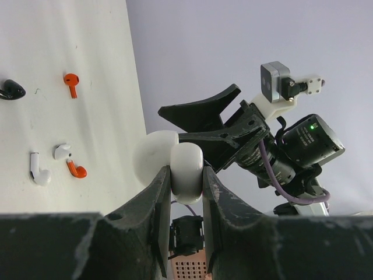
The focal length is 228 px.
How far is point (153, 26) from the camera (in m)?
0.723
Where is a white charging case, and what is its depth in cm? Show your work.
Location: (185, 163)
Edge pixels: (186, 142), (186, 204)
Apparent span = 204 - 142 = 62 px
True span ~ 3.9 cm
Depth = focal length * true span / apparent span = 228 * 3.9 / 62 = 14.3 cm
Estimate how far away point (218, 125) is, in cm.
33.7
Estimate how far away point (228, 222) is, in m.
0.064
